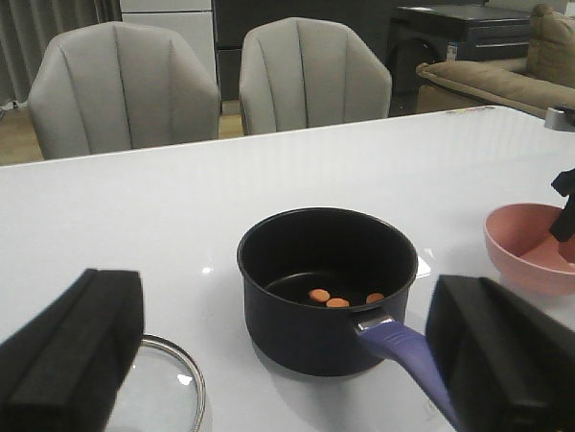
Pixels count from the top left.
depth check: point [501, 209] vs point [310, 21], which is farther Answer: Point [310, 21].
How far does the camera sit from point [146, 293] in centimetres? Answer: Approximately 53.2 cm.
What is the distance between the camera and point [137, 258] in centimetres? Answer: Approximately 59.2 cm.
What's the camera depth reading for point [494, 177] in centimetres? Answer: Approximately 80.3 cm.
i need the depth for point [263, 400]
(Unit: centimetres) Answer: Approximately 41.1 cm.
